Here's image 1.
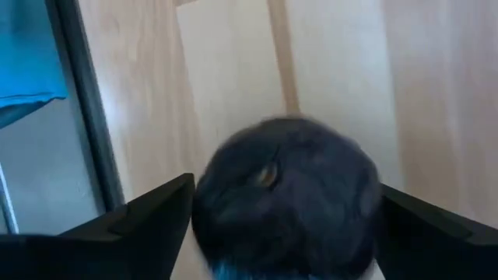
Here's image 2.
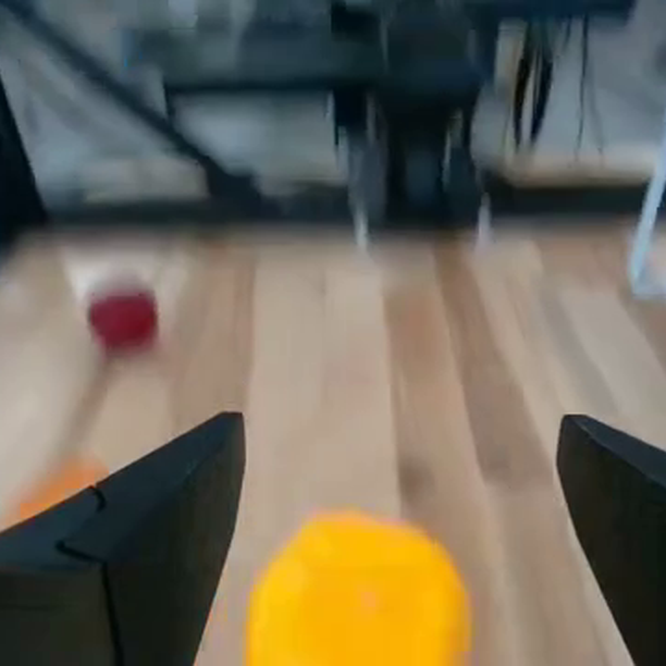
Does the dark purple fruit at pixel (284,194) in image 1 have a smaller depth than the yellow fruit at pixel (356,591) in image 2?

yes

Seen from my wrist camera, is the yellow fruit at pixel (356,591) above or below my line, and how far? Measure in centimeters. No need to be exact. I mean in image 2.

down 8 cm

